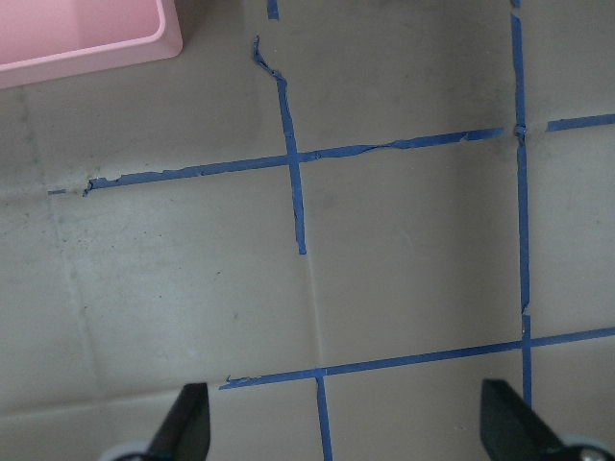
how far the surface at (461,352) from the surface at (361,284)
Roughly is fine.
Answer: around 14 centimeters
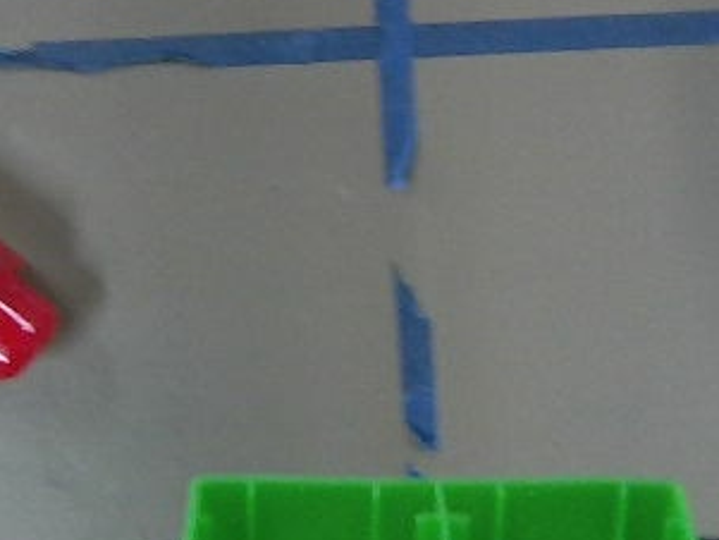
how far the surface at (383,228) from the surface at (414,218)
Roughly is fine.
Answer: around 1 centimeter
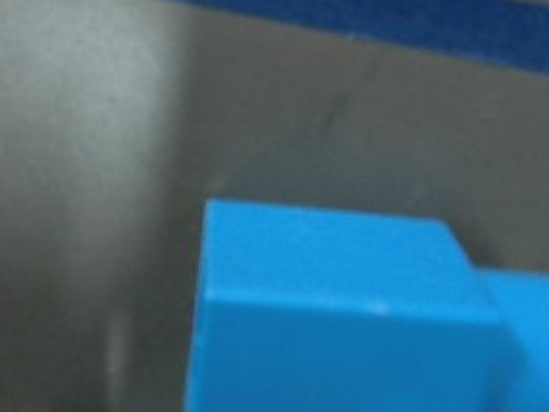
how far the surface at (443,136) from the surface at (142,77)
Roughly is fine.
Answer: around 5 centimeters
